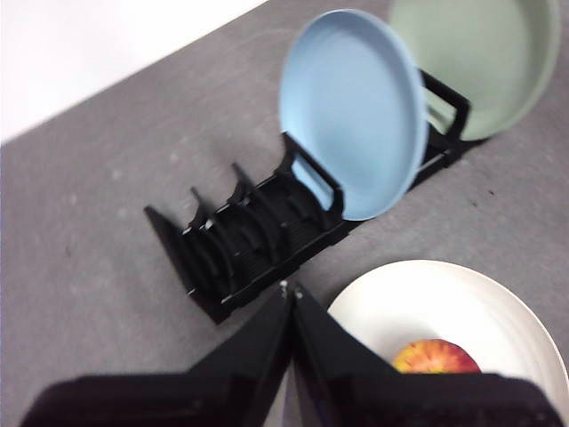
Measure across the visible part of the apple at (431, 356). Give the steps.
Real size: about 5.2 cm
Endpoints: (396, 356), (469, 356)
Size in pixels = 469 - 396 = 73 px
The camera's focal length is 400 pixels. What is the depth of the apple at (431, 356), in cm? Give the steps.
Distance from the camera = focal length * real size / size in pixels = 400 * 5.2 / 73 = 28.5 cm
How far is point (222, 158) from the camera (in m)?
0.54
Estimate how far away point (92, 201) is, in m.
0.54
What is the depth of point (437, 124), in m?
0.48
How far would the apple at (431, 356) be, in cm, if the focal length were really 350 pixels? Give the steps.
Distance from the camera = focal length * real size / size in pixels = 350 * 5.2 / 73 = 24.9 cm
